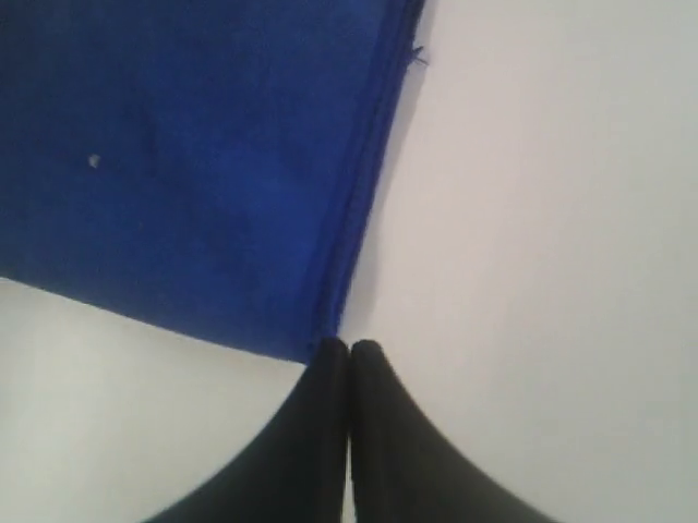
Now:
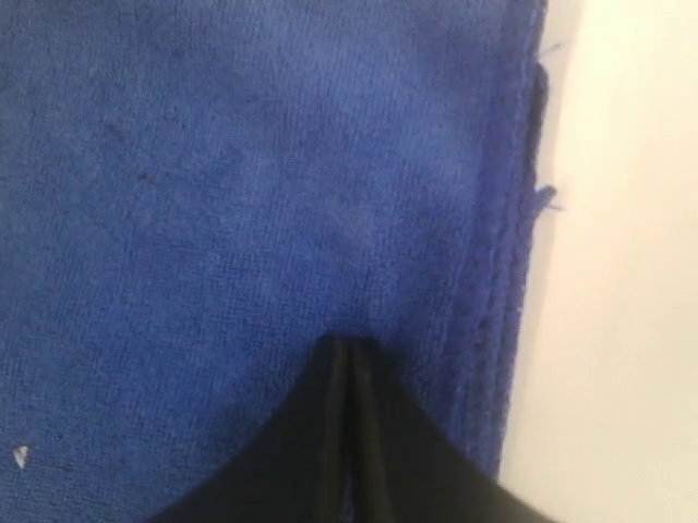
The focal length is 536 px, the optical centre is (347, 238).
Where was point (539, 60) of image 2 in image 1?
out of view
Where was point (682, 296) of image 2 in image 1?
[562, 127]
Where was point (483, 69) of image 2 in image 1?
out of view
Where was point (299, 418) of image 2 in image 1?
on the gripper
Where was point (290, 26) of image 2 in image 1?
out of view
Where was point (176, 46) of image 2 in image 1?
out of view
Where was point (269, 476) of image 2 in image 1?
on the gripper
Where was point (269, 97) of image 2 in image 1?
out of view
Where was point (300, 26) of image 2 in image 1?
out of view
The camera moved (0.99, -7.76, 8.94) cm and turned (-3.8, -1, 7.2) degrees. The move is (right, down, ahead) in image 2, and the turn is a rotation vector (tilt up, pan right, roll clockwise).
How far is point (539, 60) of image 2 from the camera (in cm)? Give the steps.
In image 1: out of view, so can't triangulate
Depth: about 11.2 cm
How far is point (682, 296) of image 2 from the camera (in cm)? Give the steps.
In image 1: (562, 127)
Lens distortion: small
Without the rotation = (562, 127) rotated by (3.8, 1, -7.2) degrees = (559, 61)
Parallax in y = 61 - 296 = -235 px
Pixels from centre = 61 - 238 = -177 px
Depth = (focal length * move down - pixels from centre * move ahead) / parallax = (536 * (-7.76) - (-177) * 8.94) / (-235) = (-4159.36 - (-1582.38)) / (-235) = -2576.98 / (-235) = 11.0 cm
